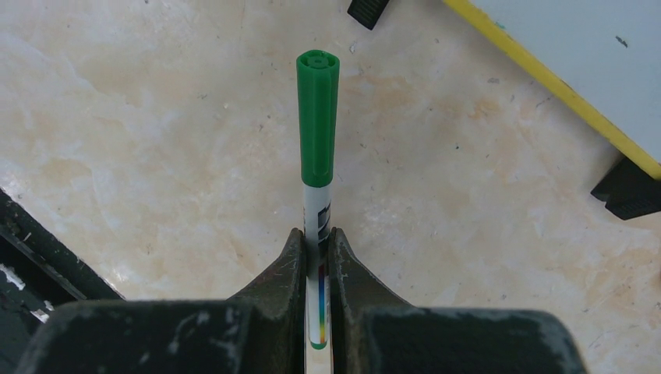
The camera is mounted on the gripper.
What's the minimum gripper opening that fits around the green cap at 317,64?
Answer:
It's about 1.1 cm across.
For this image, determine the depth of the green cap at 317,64.
Answer:
9.0 cm from the camera.
In the real world, how long is the green cap at 317,64?
Answer:
around 4.2 cm
